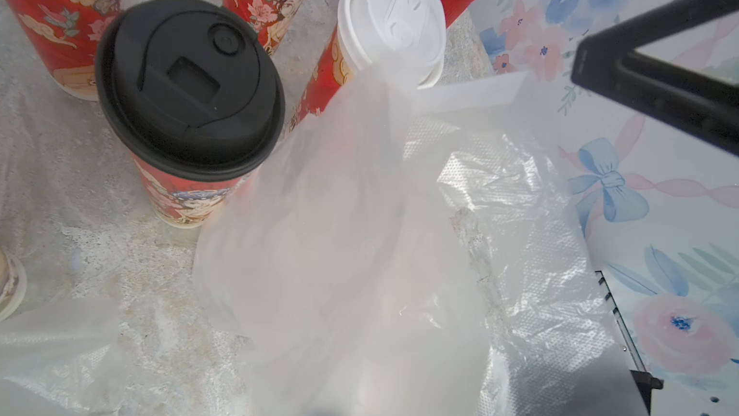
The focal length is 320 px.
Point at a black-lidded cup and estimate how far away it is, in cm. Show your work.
Pixel: (187, 77)
Edge pixels: (121, 139), (271, 60)
Apparent span = sqrt((271 - 121)^2 + (139 - 60)^2) = 170 px
Real span ≈ 8.0 cm
Depth = focal length * real span / apparent span = 320 * 8.0 / 170 = 15.1 cm
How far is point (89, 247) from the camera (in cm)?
26.8
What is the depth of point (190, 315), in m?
0.29
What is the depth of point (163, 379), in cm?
27.5
